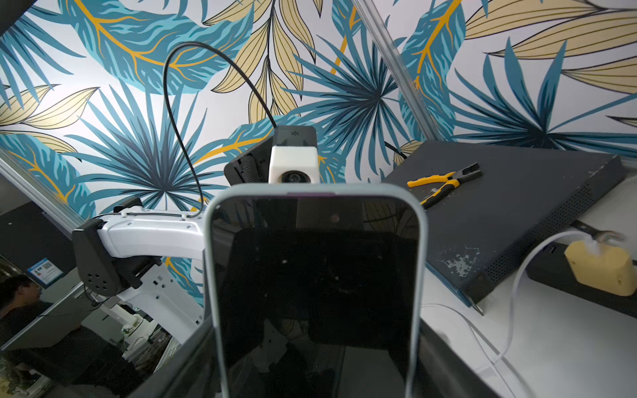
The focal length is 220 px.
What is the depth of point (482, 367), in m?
0.289
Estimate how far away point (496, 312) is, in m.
0.323
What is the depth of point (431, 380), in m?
0.073
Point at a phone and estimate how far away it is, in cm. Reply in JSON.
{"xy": [315, 230], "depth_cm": 7.1}
